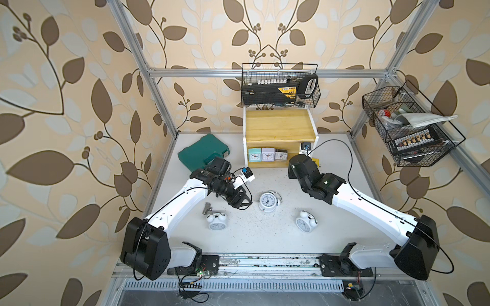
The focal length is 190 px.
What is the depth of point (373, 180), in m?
1.069
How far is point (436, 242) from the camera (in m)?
0.436
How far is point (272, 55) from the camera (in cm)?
88.3
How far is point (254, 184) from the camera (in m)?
0.992
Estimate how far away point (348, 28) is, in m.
0.794
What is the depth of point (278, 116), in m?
0.834
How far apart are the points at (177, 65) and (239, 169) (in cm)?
63.7
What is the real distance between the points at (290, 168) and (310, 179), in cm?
13.7
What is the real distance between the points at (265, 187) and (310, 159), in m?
0.451
